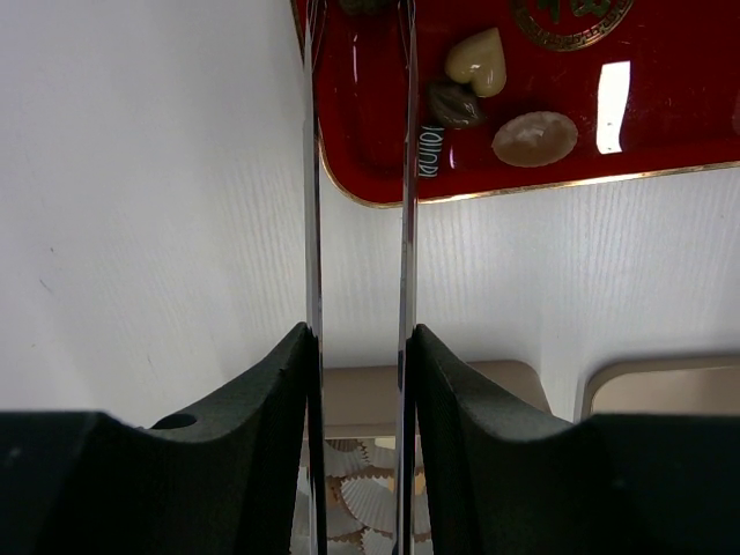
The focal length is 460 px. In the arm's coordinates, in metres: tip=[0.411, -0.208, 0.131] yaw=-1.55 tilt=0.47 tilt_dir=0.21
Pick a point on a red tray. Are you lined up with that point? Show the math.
Red tray: pixel (679, 46)
Spot straight below the gripper: (381, 230)
Gap right in the picture ≈ 0.131 m
Gap up in the picture ≈ 0.092 m
Picture right, in the arm's axes = (cos(yaw), sin(yaw)) = (cos(-1.55), sin(-1.55)) = (0.021, -1.000)
Picture up, in the arm's axes = (-sin(yaw), cos(yaw)) = (1.000, 0.021)
Move = gap right * picture right + gap up * picture up = 0.131 * (0.021, -1.000) + 0.092 * (1.000, 0.021) = (0.095, -0.129) m
Goal = tip + move = (0.411, -0.208) + (0.095, -0.129) = (0.506, -0.337) m
Distance to move = sqrt(0.095^2 + (-0.129)^2) = 0.160 m
Lined up (within 0.02 m)? 0.160 >= 0.02, so no
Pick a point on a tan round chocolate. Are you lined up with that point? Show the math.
Tan round chocolate: pixel (535, 139)
Spot straight below the gripper: (381, 230)
Gap right in the picture ≈ 0.070 m
Gap up in the picture ≈ 0.053 m
Picture right, in the arm's axes = (cos(yaw), sin(yaw)) = (cos(-1.55), sin(-1.55)) = (0.021, -1.000)
Picture up, in the arm's axes = (-sin(yaw), cos(yaw)) = (1.000, 0.021)
Move = gap right * picture right + gap up * picture up = 0.070 * (0.021, -1.000) + 0.053 * (1.000, 0.021) = (0.054, -0.069) m
Goal = tip + move = (0.411, -0.208) + (0.054, -0.069) = (0.465, -0.277) m
Distance to move = sqrt(0.054^2 + (-0.069)^2) = 0.088 m
Lined up (within 0.02 m)? 0.088 >= 0.02, so no
